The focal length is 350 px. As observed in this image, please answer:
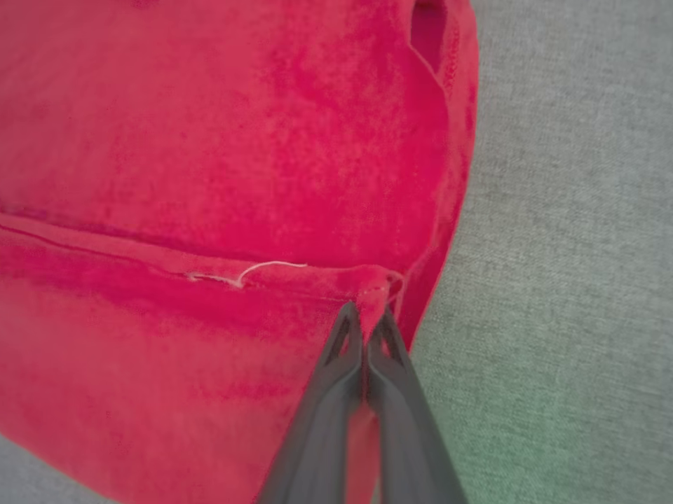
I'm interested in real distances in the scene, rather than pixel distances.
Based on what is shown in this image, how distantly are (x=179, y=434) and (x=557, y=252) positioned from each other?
136 mm

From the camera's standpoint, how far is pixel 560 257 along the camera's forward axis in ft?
0.347

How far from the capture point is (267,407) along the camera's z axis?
0.111 meters

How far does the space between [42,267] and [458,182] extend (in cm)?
15.8

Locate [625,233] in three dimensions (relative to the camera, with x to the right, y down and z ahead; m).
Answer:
(0.092, -0.006, 0.103)

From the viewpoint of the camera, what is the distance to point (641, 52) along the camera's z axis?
11.3 centimetres

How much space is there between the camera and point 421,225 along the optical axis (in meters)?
0.108

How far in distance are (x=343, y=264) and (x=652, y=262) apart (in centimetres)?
9.7

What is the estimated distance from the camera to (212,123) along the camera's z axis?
0.438 ft

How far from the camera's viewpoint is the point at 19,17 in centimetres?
16.7

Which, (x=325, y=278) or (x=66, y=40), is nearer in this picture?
(x=325, y=278)

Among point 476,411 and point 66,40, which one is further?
point 66,40

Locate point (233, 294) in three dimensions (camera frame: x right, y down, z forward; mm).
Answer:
(-34, 14, 119)

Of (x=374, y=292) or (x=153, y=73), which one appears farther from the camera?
(x=153, y=73)

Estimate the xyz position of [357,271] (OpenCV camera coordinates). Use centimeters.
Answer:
(0.7, 0.6, 10.8)

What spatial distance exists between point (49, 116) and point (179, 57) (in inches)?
2.50

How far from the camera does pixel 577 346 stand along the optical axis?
0.333 feet

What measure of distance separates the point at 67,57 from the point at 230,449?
0.176 m

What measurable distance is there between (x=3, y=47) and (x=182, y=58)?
10.1cm

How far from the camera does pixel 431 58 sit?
0.379 ft

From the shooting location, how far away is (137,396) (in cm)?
12.2
